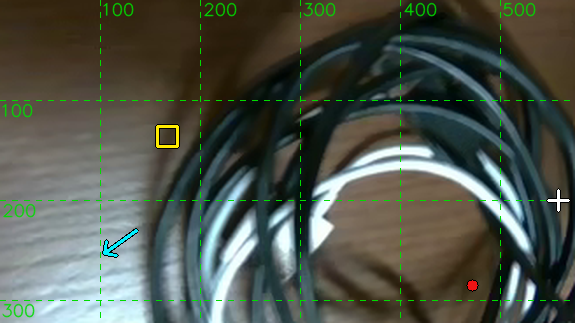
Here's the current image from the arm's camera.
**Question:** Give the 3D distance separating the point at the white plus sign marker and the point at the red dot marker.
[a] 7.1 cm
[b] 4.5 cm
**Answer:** b

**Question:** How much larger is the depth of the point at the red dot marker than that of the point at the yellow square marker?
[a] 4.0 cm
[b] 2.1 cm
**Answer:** a

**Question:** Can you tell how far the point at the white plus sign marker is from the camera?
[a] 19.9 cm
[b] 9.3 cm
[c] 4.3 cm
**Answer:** a

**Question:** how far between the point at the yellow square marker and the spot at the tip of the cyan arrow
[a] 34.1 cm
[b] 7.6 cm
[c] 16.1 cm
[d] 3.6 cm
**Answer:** d

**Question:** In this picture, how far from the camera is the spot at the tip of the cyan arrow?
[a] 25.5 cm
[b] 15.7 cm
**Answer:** b

